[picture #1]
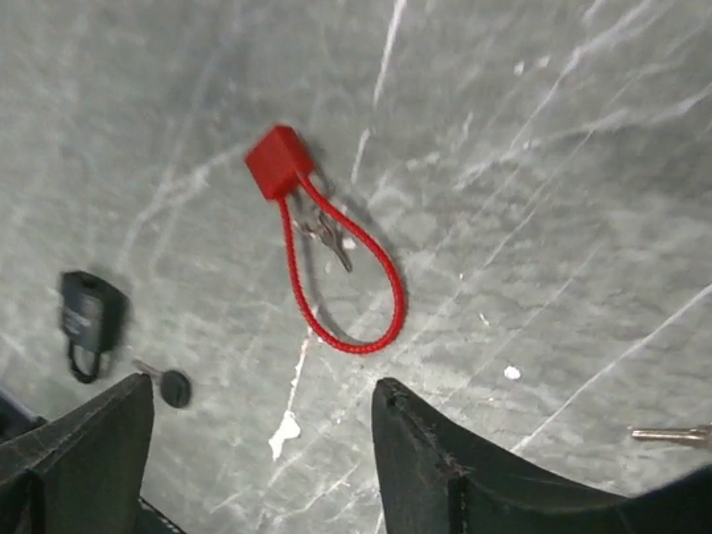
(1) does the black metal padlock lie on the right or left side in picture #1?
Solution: left
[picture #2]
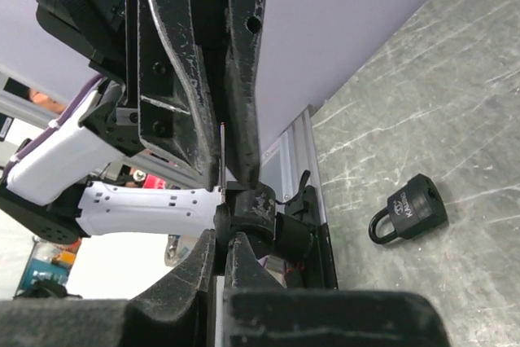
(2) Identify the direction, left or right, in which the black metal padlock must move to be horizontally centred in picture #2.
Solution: left
